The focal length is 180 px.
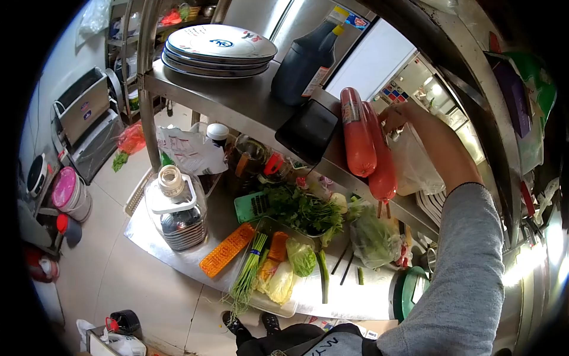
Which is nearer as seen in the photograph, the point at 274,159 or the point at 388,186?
the point at 388,186

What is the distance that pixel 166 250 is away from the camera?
0.468 meters

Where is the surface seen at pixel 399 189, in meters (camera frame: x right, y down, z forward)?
(0.236, 0.005, 0.373)

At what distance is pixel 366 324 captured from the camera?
145.3 cm

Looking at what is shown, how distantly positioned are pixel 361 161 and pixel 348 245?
1.977 feet

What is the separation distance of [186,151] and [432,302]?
55.0 centimetres

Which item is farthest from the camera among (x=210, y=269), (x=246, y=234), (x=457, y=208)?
(x=246, y=234)

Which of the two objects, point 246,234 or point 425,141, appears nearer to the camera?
point 425,141

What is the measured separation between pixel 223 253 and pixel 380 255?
684mm

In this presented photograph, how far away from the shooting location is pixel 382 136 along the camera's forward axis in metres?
0.370

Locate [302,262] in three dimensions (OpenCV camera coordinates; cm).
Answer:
(2.0, 24.6, 56.4)

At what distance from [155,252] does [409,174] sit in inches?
29.70

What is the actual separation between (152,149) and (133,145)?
4.531 feet

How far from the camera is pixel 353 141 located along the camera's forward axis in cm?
32.7

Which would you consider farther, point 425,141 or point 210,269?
point 210,269

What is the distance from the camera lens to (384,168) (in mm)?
319

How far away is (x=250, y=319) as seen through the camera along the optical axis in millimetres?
1225

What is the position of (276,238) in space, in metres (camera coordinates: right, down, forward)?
(-0.070, 0.183, 0.635)

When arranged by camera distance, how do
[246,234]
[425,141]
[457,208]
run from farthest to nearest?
1. [246,234]
2. [425,141]
3. [457,208]

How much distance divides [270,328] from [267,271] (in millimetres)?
924

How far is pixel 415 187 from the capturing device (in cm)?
35.7

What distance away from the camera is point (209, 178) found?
0.608 meters

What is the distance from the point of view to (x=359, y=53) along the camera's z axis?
3.771 ft
